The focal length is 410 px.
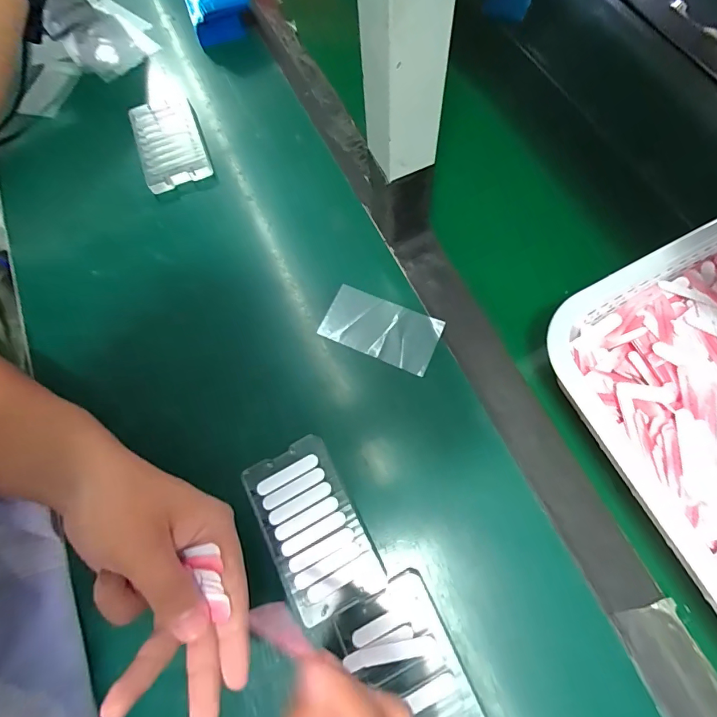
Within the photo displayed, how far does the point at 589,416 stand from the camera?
283mm

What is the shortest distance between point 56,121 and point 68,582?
489 millimetres

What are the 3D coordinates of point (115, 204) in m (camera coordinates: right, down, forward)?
(-0.255, -0.164, 0.445)

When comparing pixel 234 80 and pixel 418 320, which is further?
pixel 234 80

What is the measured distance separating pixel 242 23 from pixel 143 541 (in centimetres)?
56.4

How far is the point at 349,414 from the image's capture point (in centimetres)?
36.8

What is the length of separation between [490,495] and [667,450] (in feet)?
0.43

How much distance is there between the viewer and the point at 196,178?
445 mm

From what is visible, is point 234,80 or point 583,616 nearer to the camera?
point 583,616

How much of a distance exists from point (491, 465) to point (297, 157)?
374 millimetres

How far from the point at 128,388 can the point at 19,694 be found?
8.21 inches

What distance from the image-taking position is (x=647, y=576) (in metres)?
0.30

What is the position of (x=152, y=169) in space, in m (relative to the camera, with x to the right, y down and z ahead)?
(-0.219, -0.204, 0.445)

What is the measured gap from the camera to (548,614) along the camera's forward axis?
305mm

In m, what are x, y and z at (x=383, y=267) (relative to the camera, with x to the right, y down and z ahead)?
(0.026, -0.091, 0.400)

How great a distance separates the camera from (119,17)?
530 mm

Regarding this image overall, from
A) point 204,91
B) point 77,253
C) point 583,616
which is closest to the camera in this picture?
point 583,616

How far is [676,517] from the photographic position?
0.884ft

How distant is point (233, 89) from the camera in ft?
1.59

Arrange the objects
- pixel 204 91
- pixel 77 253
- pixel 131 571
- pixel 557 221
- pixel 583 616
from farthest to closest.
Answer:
pixel 557 221 → pixel 204 91 → pixel 77 253 → pixel 583 616 → pixel 131 571

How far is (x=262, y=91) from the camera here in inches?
18.74

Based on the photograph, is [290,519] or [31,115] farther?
[31,115]

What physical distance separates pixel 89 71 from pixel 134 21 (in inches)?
3.67
